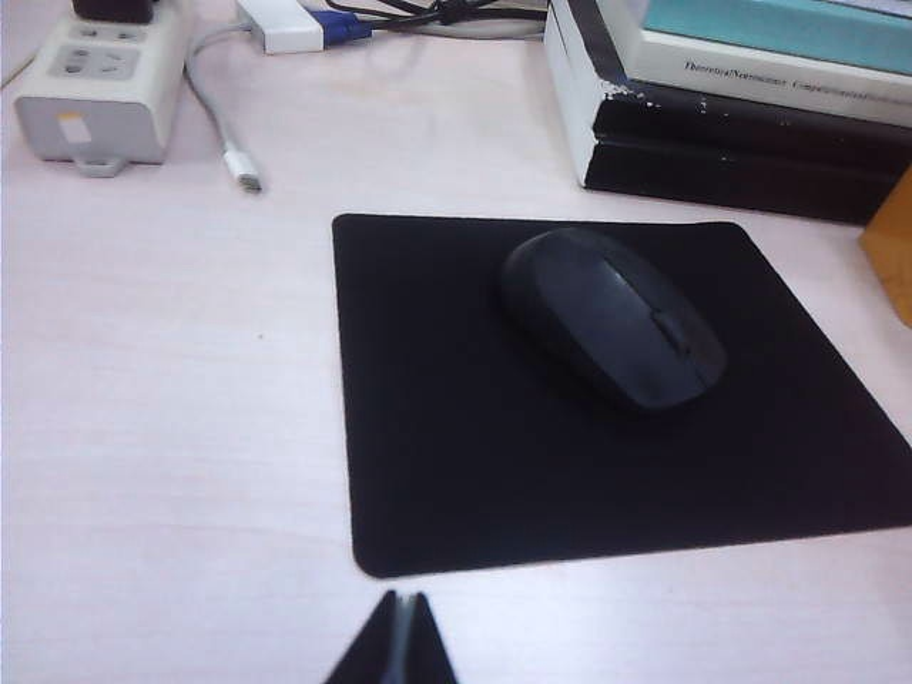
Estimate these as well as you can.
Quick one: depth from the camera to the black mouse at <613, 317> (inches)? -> 9.4 inches
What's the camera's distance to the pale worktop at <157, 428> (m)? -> 0.212 meters
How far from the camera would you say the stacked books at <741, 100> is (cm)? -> 35.9 centimeters
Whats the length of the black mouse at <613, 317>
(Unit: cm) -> 9.3 centimeters
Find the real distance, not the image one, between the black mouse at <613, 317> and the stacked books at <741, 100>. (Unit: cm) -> 19.9 centimeters
